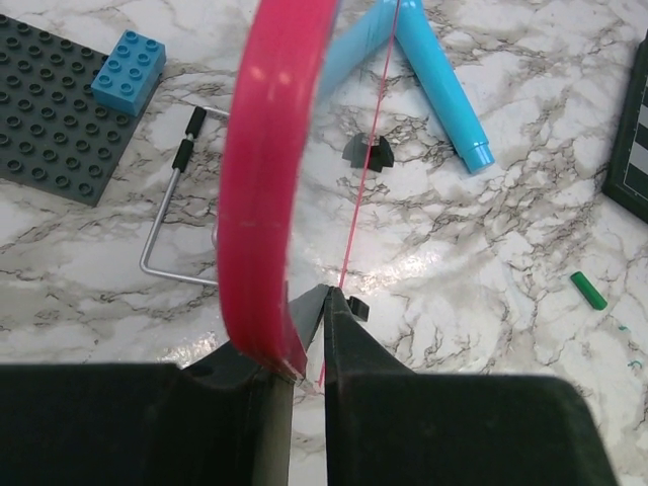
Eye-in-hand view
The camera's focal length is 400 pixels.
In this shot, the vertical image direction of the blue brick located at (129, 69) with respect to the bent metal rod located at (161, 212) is up.
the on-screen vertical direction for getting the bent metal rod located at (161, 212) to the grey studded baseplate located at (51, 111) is up
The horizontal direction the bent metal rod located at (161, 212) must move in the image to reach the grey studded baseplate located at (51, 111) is left.
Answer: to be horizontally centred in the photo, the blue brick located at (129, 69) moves right.
